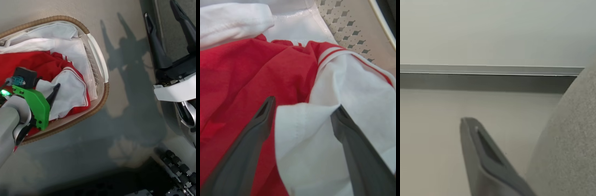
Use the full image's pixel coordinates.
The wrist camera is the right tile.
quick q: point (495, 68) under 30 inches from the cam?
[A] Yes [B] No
A
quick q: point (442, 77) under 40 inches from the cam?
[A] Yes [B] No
A
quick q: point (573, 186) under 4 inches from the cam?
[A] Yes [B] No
B
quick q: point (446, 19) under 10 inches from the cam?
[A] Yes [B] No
B
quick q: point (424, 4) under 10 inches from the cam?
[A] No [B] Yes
A
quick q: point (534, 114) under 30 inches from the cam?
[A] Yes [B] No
A
